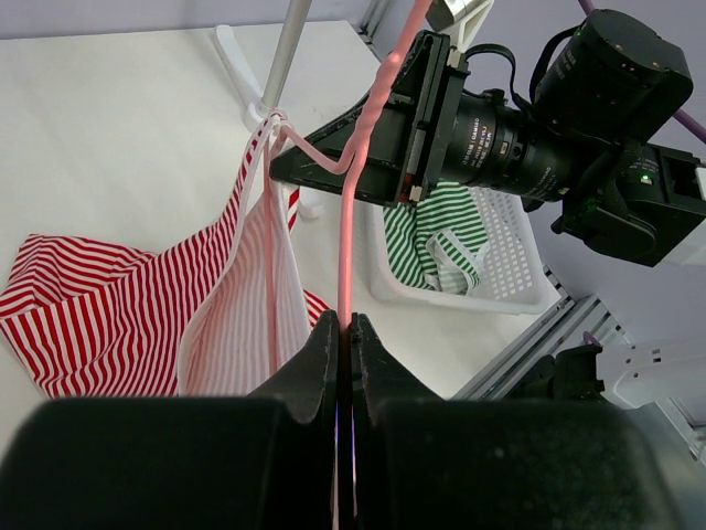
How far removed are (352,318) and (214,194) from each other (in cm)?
48.6

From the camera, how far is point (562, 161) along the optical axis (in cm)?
28.2

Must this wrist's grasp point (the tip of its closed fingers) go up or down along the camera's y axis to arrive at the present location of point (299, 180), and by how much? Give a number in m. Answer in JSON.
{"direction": "up", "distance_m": 0.074}

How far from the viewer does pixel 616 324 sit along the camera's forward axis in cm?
79.8

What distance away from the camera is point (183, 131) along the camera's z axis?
1.956 feet

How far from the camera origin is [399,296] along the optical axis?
520mm

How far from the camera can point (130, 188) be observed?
1.724 feet

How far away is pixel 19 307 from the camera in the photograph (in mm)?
404

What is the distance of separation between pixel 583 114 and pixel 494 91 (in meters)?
0.058

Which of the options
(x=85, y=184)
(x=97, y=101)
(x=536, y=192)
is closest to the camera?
(x=536, y=192)

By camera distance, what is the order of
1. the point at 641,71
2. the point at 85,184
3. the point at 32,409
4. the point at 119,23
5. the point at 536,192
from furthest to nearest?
the point at 119,23 > the point at 85,184 > the point at 32,409 > the point at 536,192 > the point at 641,71

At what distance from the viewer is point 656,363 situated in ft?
1.478

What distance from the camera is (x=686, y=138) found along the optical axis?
62.1 cm

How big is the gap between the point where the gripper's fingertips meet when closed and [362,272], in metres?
0.464

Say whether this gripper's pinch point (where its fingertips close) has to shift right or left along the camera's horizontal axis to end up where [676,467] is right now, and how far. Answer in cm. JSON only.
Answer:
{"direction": "right", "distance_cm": 2.5}

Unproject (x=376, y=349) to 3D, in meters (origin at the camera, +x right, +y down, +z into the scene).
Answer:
(0.006, 0.020, 0.108)

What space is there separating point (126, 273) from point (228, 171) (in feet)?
0.683

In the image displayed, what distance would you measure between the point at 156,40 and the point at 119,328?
1.544 feet

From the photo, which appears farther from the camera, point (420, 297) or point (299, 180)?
point (420, 297)

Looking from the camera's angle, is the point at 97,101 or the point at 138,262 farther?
the point at 97,101

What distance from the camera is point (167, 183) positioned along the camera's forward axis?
549 millimetres

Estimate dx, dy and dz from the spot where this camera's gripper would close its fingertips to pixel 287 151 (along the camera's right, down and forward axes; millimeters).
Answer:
(-40, -92, 116)

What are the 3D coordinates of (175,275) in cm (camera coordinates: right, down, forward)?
(-19.8, 0.7, 47.6)

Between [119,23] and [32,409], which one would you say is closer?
[32,409]

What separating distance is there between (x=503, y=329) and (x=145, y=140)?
588 millimetres

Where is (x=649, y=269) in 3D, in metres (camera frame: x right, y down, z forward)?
(0.506, 0.002, 0.732)

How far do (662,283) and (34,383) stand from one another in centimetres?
88.9
